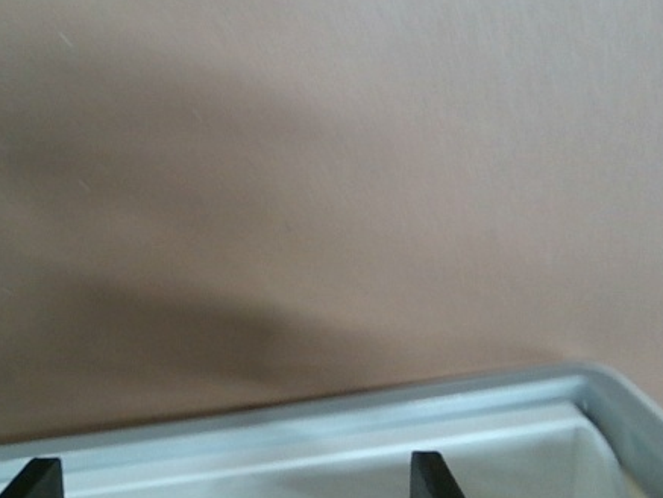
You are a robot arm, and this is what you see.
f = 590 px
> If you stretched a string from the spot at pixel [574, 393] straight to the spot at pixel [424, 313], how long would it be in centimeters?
5.6
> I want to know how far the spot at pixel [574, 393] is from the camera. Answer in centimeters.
20.5
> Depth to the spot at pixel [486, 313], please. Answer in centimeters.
21.3
